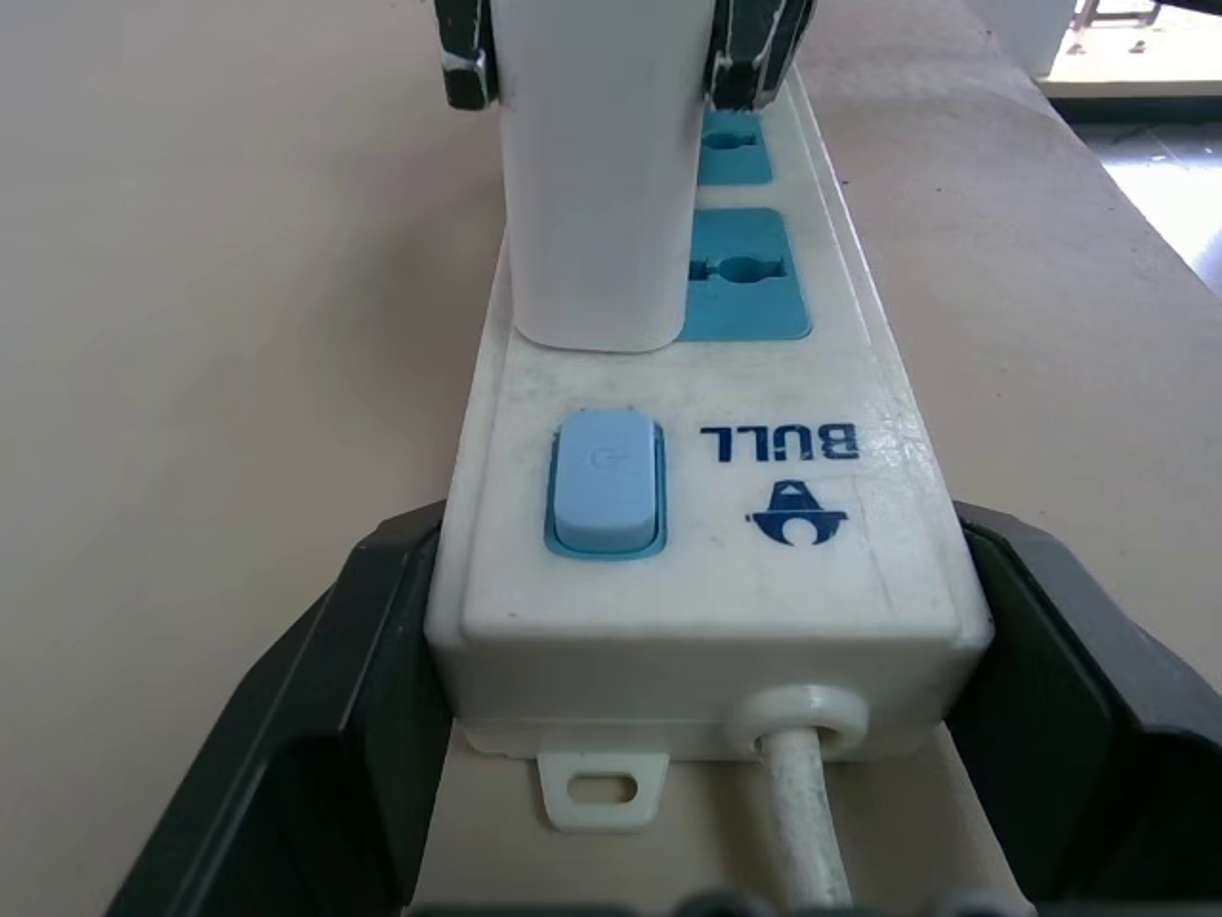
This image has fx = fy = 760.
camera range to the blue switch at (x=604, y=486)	8 centimeters.
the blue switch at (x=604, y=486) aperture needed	1 centimeter.
